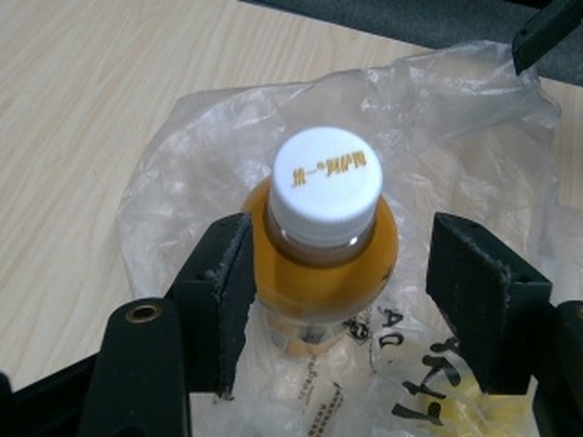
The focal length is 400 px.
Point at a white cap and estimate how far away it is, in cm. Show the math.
Position in the image: (328, 172)
Endpoints: (310, 245), (339, 130)
Span in the image = sqrt((339 - 310)^2 + (245 - 130)^2) = 119 px
True span: about 3.3 cm
Depth = focal length * true span / span in the image = 400 * 3.3 / 119 = 11.1 cm
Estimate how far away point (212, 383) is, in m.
0.074
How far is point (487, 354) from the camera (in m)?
0.077
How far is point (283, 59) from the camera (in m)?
0.344
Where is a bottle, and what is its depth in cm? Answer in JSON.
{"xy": [323, 217], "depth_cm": 9.9}
